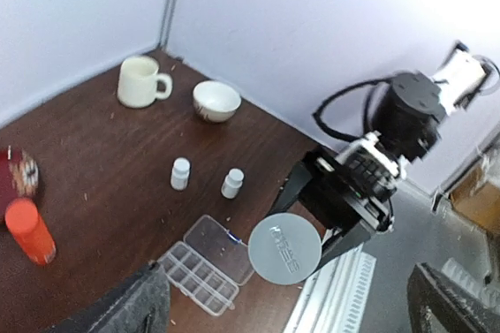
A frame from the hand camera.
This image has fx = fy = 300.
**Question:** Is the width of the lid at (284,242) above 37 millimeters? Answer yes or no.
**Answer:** Yes

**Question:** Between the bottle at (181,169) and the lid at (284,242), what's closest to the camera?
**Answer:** lid

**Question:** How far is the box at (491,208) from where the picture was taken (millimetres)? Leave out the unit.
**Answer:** 749

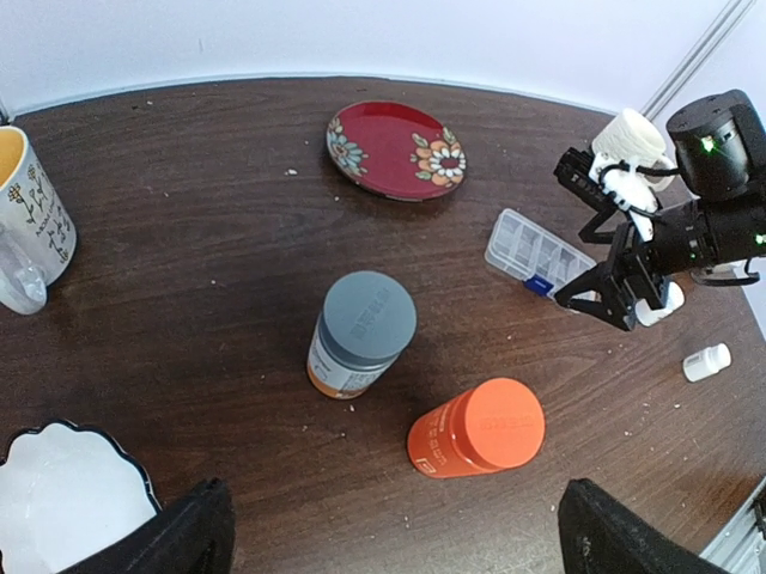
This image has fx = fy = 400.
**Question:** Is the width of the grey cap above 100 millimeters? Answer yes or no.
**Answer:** No

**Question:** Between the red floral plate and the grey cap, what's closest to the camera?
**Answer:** grey cap

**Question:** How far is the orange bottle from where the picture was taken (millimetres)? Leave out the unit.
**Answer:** 204

